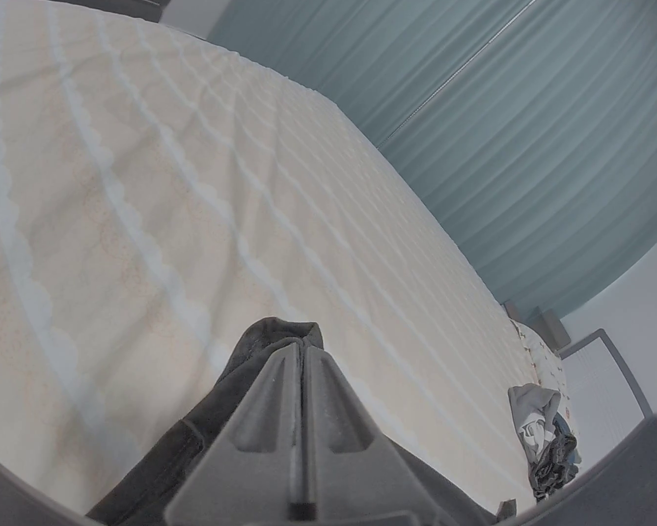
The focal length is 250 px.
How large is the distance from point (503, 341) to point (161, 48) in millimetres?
1214

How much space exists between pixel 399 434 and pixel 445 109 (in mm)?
1510

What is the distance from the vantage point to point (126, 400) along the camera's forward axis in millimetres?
99

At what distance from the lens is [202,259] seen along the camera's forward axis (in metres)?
0.173

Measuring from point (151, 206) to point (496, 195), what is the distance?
162.2 cm

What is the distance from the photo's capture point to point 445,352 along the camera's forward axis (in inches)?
16.04

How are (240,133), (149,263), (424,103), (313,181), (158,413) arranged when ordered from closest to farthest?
(158,413) → (149,263) → (240,133) → (313,181) → (424,103)

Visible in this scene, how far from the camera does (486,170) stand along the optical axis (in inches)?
49.80

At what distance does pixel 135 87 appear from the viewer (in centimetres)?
19.9

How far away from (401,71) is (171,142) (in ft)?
4.850

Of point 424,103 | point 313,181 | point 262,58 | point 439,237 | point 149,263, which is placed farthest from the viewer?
point 262,58

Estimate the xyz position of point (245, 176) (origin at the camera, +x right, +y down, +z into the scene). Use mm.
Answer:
(-92, -95, 262)

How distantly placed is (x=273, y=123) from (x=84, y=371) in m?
0.447

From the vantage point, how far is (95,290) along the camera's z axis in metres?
0.109

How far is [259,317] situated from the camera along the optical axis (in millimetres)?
189

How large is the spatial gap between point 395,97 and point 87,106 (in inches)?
59.11

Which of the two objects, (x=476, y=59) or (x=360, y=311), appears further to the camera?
(x=476, y=59)

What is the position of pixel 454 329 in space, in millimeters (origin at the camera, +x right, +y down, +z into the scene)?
(258, 140, 500)

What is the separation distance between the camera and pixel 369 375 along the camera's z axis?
0.809 feet

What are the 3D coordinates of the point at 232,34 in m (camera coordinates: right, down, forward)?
(-0.713, -1.751, 1.388)

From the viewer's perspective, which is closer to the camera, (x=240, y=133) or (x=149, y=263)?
(x=149, y=263)

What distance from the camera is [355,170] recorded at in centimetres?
61.4
